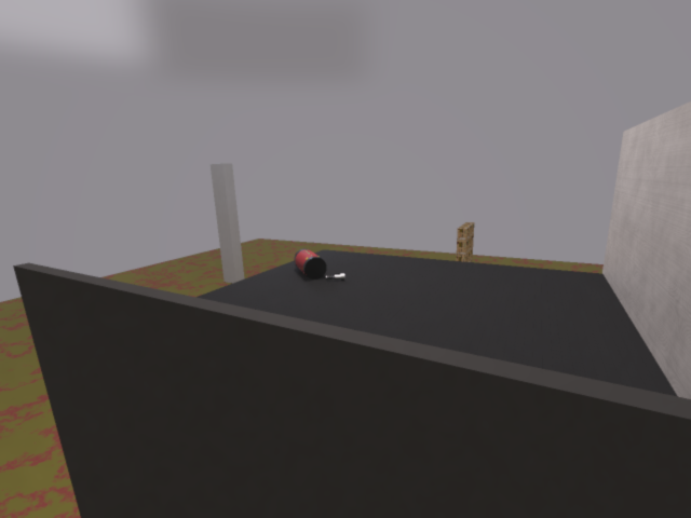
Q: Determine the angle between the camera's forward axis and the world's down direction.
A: 76 degrees
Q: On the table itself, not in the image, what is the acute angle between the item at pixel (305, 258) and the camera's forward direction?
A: 21 degrees
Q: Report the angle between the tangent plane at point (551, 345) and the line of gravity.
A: 90 degrees
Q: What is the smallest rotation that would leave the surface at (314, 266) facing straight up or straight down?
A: 90 degrees
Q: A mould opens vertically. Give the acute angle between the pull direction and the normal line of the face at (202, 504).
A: 90 degrees
